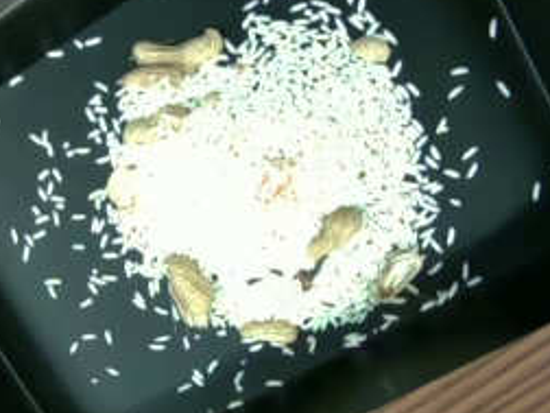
i need the depth for the point at (116,337)
(in cm) 29.7 cm
Need depth of the point at (468,88) from the camera. (in cm) 27.5 cm
Estimate the distance from the camera to the point at (533,261). (in cm) 28.6 cm
How far does the point at (73,199) lie from the point of view of this shot, in cm? 28.7 cm
From the camera, how far is the point at (27,60), in cm? 27.7 cm
What's the distance from my viewpoint to the point at (25,25), in cm? 26.4 cm
What's the camera depth reading for the point at (214,241), in cm? 28.5 cm
How far off is the point at (214,241) from the point at (468,88), in cm? 11.3 cm
